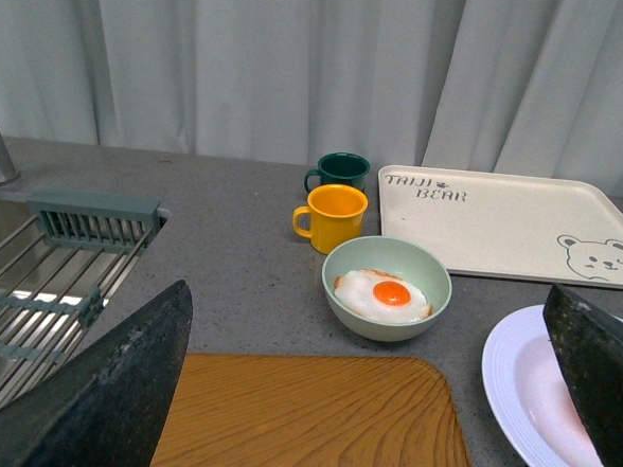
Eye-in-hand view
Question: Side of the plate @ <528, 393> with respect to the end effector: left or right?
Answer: For the plate @ <528, 393>, it's right.

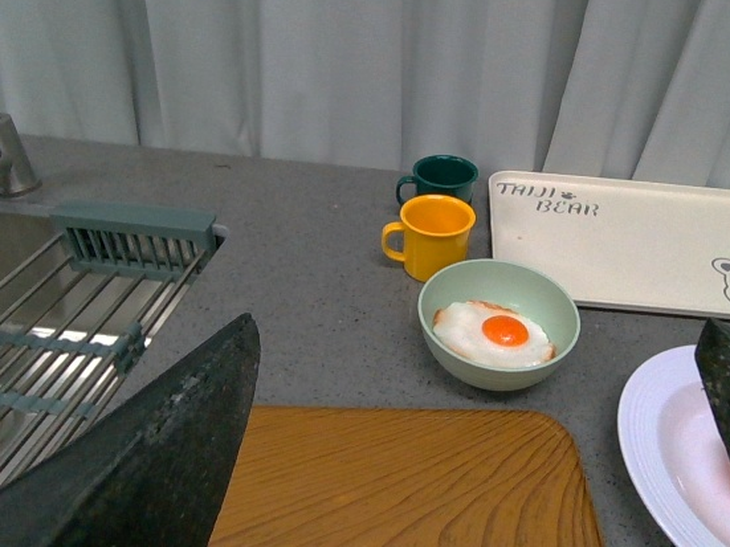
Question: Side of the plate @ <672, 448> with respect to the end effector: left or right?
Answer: For the plate @ <672, 448>, it's right.

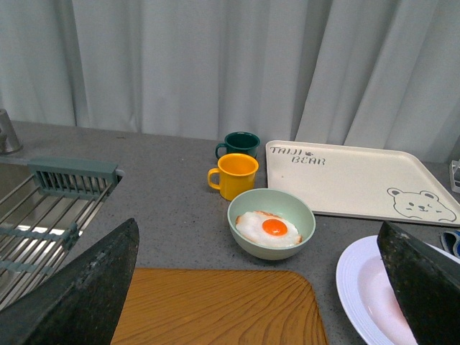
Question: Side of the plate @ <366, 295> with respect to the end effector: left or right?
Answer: For the plate @ <366, 295>, it's right.

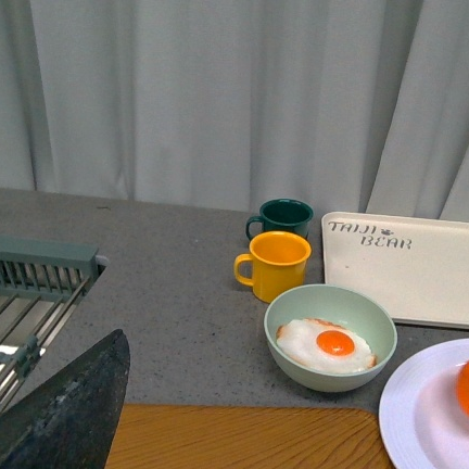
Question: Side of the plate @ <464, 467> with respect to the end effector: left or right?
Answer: For the plate @ <464, 467>, it's right.

